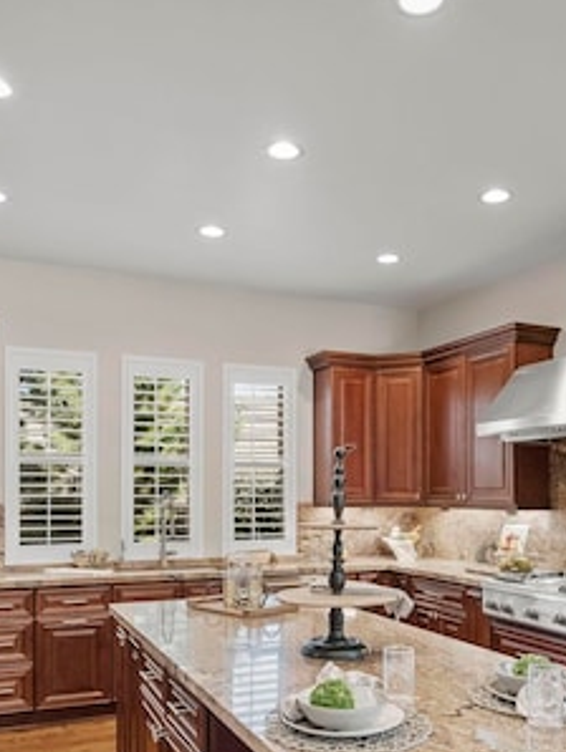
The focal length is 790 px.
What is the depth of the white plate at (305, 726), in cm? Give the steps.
Endpoints: (278, 717), (405, 722)
True size: about 27.3 cm
Size in the image = sqrt((405 - 278)^2 + (722 - 717)^2) = 127 px
Distance = focal length * true size / size in the image = 790 * 27.3 / 127 = 169.8 cm
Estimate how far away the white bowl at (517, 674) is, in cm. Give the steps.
Endpoints: (497, 694), (541, 656)
True size: about 14.4 cm
Size in the image = sqrt((541 - 497)^2 + (694 - 656)^2) = 58 px
Distance = focal length * true size / size in the image = 790 * 14.4 / 58 = 196.1 cm
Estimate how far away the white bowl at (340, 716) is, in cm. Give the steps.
Endpoints: (296, 701), (382, 711)
True size: about 18.0 cm
Size in the image = sqrt((382 - 296)^2 + (711 - 701)^2) = 87 px
Distance = focal length * true size / size in the image = 790 * 18.0 / 87 = 163.4 cm
